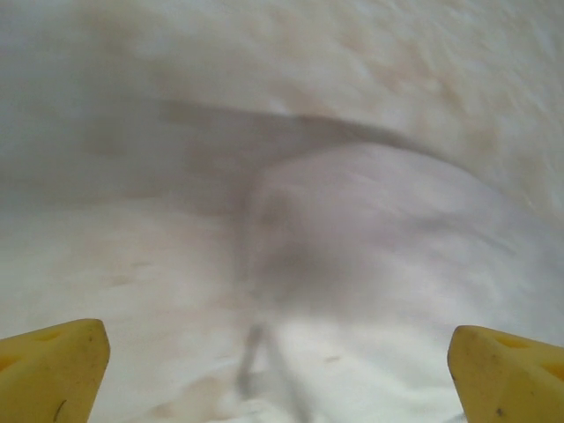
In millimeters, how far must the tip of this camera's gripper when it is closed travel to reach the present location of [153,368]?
113

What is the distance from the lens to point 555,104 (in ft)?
1.31

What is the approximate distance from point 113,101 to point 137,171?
0.04m

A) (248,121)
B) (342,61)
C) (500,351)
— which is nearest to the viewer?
(500,351)

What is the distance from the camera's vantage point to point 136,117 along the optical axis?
0.621ft

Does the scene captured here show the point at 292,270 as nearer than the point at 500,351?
No

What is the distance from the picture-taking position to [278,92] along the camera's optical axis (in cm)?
23.3

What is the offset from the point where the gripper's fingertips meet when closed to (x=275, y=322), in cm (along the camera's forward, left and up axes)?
(11.3, 0.1, -3.1)

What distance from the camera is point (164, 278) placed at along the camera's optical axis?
184mm

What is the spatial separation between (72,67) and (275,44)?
127 millimetres

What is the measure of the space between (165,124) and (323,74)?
124 millimetres

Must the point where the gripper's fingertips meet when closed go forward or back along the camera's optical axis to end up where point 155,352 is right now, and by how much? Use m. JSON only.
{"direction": "forward", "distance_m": 0.084}

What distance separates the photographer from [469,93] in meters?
0.33

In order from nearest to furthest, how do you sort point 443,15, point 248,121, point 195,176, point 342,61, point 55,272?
point 55,272
point 195,176
point 248,121
point 342,61
point 443,15

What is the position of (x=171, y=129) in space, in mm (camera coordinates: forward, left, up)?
(197, 60, 48)

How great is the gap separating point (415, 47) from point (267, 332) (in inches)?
10.65

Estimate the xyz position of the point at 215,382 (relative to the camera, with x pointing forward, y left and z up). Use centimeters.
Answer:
(18.8, 3.3, -9.2)

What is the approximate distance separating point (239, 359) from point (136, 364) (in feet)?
0.18

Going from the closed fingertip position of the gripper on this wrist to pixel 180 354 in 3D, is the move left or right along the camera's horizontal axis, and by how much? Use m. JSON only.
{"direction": "left", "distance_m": 0.052}

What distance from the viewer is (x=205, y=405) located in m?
0.18

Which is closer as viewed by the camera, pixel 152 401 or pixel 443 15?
pixel 152 401

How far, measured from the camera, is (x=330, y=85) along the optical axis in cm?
25.4

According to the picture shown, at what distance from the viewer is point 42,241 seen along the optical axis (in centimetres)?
16.2

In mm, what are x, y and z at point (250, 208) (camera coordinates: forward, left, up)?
(212, 16, 4)

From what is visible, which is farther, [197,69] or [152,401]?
[197,69]

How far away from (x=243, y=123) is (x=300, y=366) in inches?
5.97

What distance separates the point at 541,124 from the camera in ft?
1.25
